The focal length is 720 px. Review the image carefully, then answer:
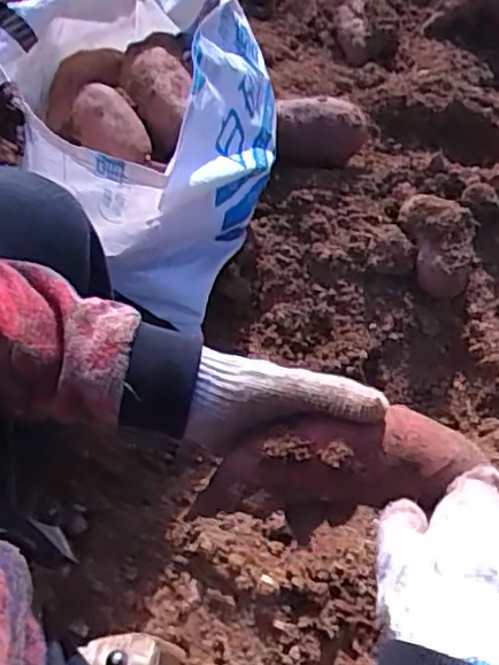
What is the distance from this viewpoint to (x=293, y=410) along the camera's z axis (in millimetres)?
436

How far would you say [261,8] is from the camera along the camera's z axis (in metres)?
0.863

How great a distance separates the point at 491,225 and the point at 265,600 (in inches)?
21.98

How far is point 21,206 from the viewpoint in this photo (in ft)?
1.774

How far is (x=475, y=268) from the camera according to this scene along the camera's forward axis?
3.067ft

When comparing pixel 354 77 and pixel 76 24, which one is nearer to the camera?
pixel 76 24

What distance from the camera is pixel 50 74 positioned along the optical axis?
93.6cm

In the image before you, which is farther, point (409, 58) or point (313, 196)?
point (409, 58)

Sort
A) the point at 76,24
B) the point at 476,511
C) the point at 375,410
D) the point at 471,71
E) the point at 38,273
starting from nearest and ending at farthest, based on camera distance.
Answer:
1. the point at 476,511
2. the point at 375,410
3. the point at 38,273
4. the point at 76,24
5. the point at 471,71

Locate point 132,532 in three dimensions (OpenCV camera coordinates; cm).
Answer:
(-12.6, 21.6, 79.3)

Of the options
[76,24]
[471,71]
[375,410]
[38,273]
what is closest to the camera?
[375,410]

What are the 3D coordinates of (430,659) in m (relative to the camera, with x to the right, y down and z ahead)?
(0.068, 0.123, 0.275)

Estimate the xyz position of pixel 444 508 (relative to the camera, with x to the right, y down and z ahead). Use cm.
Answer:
(9.8, 8.8, 36.4)

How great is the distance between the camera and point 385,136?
1.047m

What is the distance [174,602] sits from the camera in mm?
759

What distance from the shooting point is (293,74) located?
1.131 meters

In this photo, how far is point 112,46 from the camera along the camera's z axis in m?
0.948

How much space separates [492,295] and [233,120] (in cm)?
41.2

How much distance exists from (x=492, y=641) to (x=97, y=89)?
737 mm

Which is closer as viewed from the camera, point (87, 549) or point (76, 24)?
point (87, 549)

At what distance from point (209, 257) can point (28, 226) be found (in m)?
0.354

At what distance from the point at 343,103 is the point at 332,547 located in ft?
1.897

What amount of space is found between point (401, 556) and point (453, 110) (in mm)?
821
